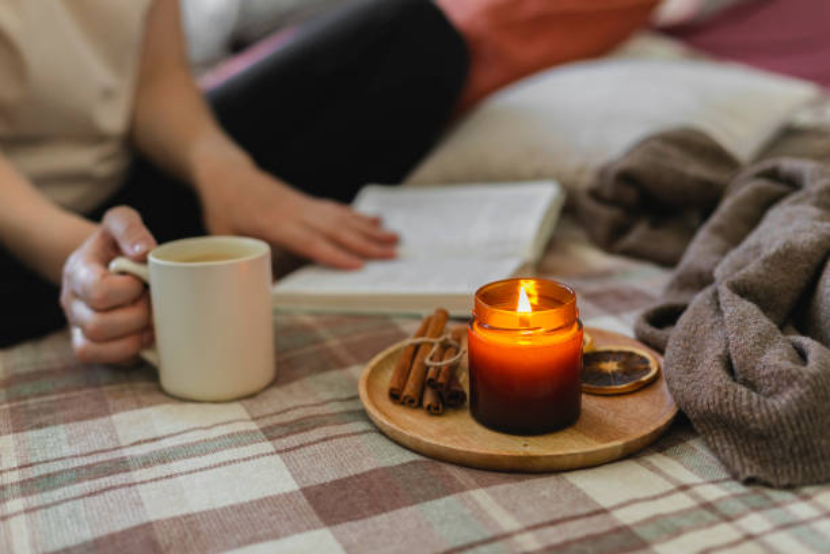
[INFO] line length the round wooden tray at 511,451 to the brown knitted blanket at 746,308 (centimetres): 17.6
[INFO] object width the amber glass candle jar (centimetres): 6.5
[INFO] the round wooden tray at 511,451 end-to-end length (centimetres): 17.8
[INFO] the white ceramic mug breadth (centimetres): 7.5
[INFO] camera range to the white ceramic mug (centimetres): 80.7
